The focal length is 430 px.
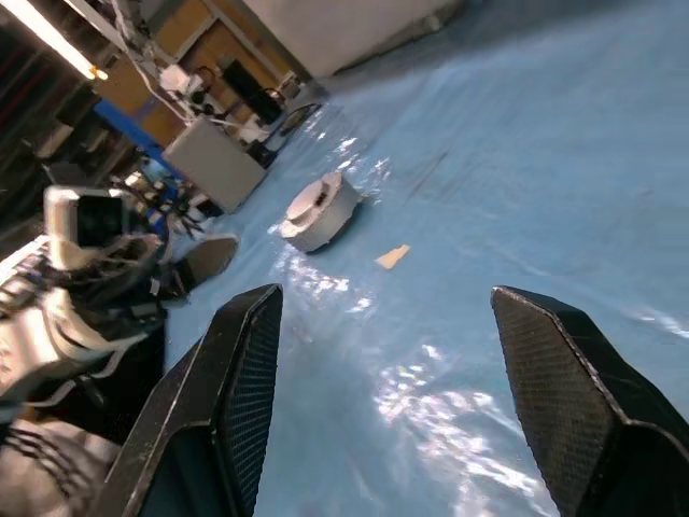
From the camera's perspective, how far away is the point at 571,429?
0.070 m

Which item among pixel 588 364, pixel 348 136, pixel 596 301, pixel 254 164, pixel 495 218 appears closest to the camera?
pixel 588 364

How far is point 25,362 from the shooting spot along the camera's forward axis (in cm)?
30.7

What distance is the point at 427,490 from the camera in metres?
0.184

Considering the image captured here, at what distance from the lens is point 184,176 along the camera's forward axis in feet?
2.590

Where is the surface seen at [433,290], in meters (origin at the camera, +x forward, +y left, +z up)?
(0.271, -0.059, -0.019)

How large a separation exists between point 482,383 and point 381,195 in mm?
251

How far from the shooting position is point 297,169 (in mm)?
733

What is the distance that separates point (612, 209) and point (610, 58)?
6.16 inches

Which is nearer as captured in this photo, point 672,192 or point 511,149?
point 672,192

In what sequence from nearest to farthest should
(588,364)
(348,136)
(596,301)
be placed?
(588,364)
(596,301)
(348,136)

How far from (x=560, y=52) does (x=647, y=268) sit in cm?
25.6

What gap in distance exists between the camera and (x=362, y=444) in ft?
0.739

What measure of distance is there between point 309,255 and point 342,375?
192 millimetres

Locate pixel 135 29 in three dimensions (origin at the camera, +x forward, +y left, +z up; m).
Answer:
(0.934, 0.455, 0.516)

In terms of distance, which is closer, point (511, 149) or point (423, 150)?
point (511, 149)

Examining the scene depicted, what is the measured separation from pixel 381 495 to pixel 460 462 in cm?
4.2

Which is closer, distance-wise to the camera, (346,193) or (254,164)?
(346,193)

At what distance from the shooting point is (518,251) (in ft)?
0.794

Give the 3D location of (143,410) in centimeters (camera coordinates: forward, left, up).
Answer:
(6.5, 3.0, -2.3)

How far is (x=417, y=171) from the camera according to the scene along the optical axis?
0.398m

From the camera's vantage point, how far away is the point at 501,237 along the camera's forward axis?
0.260 meters

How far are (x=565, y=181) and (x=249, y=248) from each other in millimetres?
443
